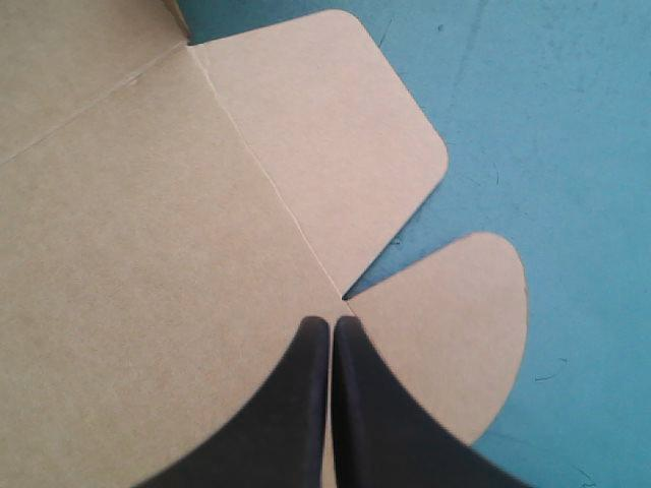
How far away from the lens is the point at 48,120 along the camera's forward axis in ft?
0.86

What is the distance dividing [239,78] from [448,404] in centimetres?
21.6

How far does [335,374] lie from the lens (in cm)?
9.8

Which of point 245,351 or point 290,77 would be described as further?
point 290,77

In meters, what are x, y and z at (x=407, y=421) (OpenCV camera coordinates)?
(0.013, 0.030, 0.077)

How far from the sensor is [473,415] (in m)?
0.27

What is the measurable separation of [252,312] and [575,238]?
0.615 ft

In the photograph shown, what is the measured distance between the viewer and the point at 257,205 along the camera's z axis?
277 mm

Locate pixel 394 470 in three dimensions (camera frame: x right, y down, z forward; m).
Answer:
(0.009, 0.031, 0.063)

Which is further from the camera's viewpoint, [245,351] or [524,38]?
[524,38]

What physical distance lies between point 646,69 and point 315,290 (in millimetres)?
237

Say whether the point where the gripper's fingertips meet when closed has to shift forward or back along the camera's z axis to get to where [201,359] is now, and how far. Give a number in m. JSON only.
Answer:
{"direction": "forward", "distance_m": 0.121}

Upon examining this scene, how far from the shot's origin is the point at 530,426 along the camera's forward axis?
0.907 feet

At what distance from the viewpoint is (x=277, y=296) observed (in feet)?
0.86

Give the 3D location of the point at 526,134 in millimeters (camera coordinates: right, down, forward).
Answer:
(121, -51, 304)

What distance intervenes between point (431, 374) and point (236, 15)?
0.25 meters

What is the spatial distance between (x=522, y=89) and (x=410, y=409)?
10.82 inches

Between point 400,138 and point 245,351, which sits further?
point 400,138

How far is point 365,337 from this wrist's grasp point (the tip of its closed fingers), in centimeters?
2.0

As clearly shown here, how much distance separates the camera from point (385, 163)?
301 millimetres

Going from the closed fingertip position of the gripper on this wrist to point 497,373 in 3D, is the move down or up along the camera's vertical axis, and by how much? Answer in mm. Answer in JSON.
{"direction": "down", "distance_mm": 52}

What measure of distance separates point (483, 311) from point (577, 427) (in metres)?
0.08

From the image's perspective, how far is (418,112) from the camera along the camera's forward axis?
1.019ft

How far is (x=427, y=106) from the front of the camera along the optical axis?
0.31 metres

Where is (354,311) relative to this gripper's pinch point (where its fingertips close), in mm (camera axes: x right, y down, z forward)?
(15, 18, 151)
